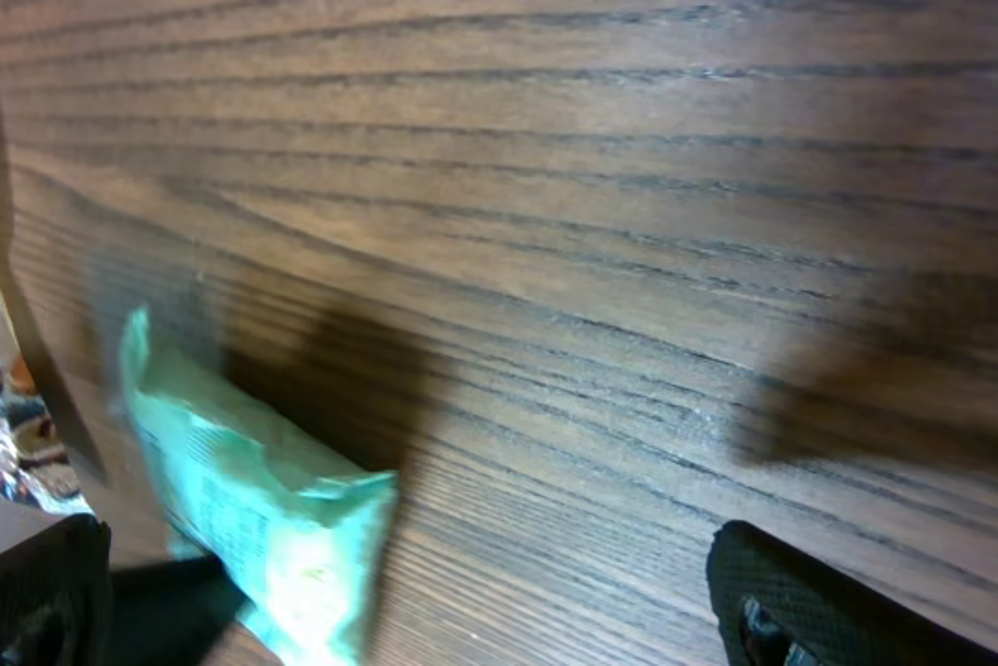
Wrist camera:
To line up with the teal packet, the gripper must shift left.
